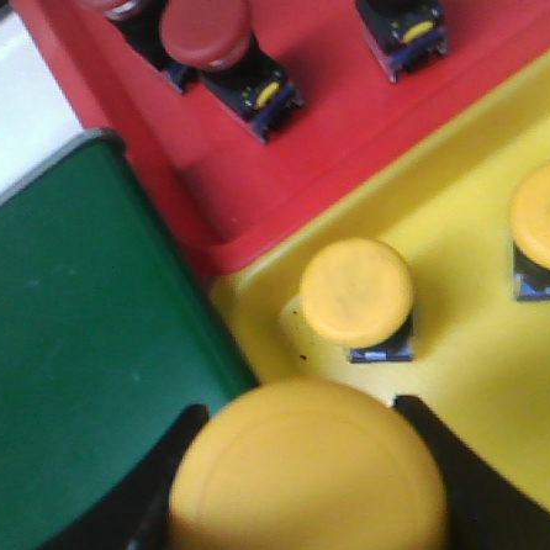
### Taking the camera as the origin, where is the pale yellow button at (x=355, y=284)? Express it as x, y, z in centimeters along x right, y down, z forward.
(2.0, 0.1, 20.2)

